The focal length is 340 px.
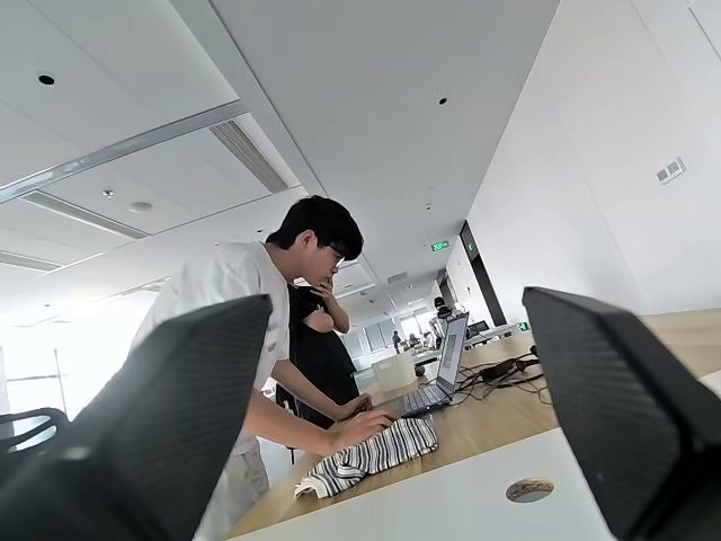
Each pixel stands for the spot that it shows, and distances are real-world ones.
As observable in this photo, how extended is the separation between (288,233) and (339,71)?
0.902 m

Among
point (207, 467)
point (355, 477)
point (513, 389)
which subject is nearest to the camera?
point (207, 467)

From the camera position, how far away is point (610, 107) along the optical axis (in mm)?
1459

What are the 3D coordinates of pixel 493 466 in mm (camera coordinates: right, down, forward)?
(151, 223, 431)

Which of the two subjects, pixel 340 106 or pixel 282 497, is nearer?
pixel 282 497

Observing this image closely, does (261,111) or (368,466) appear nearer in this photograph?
(368,466)

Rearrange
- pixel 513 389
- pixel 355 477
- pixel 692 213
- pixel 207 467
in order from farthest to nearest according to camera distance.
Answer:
pixel 692 213 → pixel 513 389 → pixel 355 477 → pixel 207 467

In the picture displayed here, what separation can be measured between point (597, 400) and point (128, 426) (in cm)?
8.0

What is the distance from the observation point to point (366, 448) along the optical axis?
662 millimetres

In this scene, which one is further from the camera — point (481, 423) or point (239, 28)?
point (239, 28)

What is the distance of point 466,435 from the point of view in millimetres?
642

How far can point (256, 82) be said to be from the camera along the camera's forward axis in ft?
4.493

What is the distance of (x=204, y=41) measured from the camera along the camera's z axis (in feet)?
3.812

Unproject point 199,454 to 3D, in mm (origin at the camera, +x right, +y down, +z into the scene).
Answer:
(-33, 32, 65)

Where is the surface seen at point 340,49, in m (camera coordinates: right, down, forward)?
(-0.132, -0.947, 1.350)

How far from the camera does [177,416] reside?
60 mm

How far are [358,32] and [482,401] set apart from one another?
1.385 meters

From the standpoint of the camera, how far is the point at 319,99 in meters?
1.543

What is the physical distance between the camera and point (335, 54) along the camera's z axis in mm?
1364

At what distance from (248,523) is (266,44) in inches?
57.47

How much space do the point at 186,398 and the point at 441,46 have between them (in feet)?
5.992

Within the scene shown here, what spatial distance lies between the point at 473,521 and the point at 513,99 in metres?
2.256

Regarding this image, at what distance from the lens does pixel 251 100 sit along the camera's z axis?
143.8 cm
